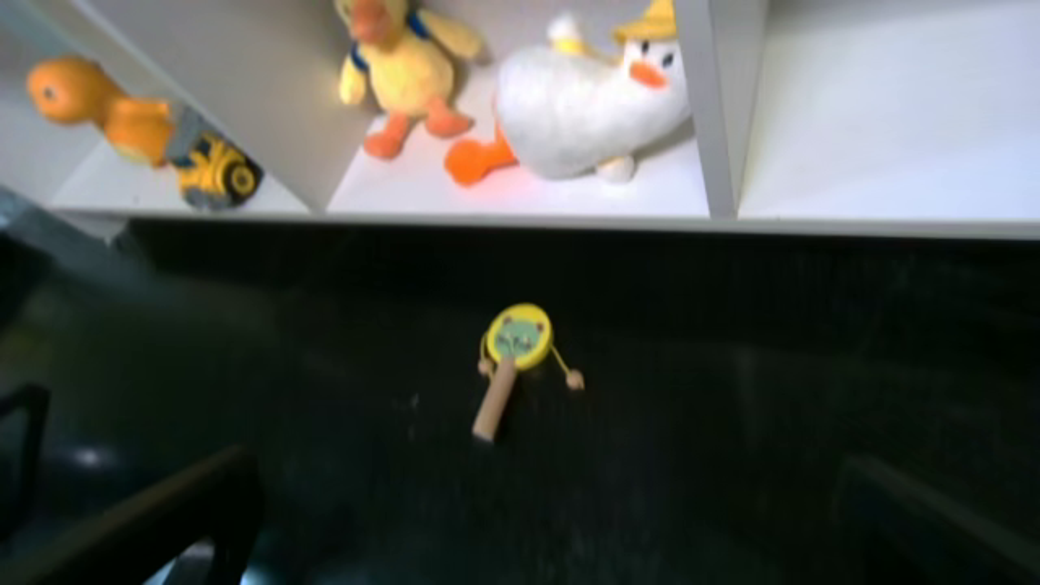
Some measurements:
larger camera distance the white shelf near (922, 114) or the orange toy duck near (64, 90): the orange toy duck
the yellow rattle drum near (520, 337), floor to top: 16 mm
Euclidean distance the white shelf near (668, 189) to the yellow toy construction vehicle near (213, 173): 384 mm
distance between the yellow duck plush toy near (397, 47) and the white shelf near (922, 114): 330 mm
